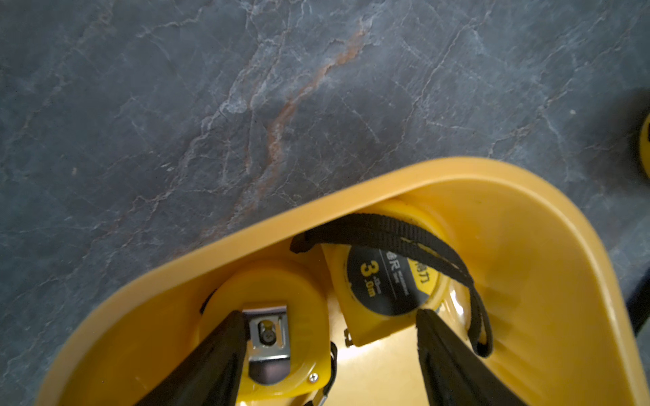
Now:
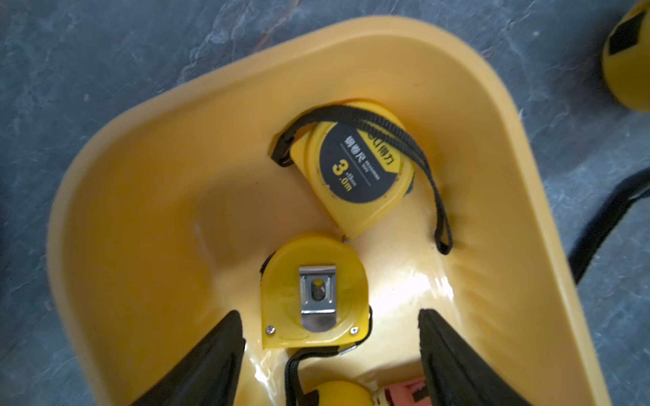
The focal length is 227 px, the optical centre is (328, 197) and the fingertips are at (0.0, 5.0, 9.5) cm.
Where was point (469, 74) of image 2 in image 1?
[552, 214]
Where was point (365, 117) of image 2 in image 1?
[409, 236]
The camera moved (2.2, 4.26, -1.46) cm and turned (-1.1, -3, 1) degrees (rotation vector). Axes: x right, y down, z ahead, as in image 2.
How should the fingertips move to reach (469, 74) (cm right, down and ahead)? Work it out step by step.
In image 1: (552, 214)
Lens distortion: small
With the camera's turn undone = (552, 214) rotated by (1.1, 3, -1) degrees = (577, 206)
Shift in y = 206 - 74 = 132 px
Pixels from centre = 206 - 197 = 9 px
Depth = (focal length · move down - pixels from centre · move ahead) / shift = (227 · 4.26 - 9 · (-1.46)) / 132 = (967.02 - (-13.14)) / 132 = 980.16 / 132 = 7.4 cm
Right of the camera ≈ 4.6 cm
Down from the camera ≈ -3.8 cm
Offset = (right, down, depth) - fingertips = (4.6, -3.8, 7.4) - (0.0, 5.0, 9.5) = (4.6, -8.8, -2.1) cm
Between the fingers? no
